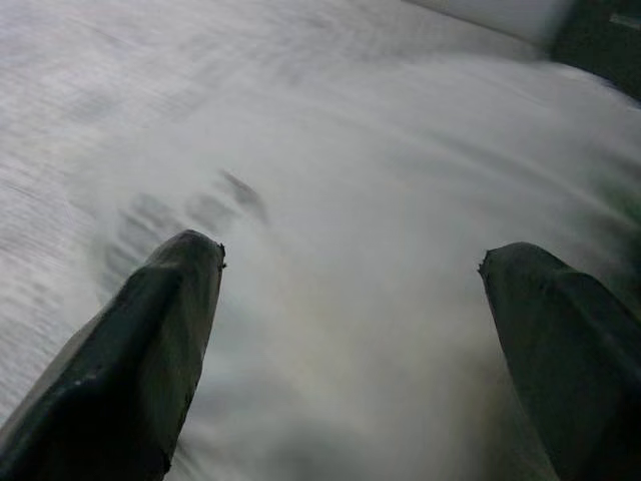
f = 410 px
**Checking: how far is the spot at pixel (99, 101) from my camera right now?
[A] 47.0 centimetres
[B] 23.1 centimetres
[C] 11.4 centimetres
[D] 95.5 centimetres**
[A]

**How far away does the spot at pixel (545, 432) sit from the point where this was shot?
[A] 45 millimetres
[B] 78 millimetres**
[B]

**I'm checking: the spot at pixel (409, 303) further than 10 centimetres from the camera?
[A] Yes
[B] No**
[A]

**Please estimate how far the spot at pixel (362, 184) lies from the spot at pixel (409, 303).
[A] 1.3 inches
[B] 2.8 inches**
[B]

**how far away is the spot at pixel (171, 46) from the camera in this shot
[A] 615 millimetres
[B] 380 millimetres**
[A]

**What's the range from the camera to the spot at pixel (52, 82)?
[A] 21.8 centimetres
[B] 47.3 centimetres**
[B]

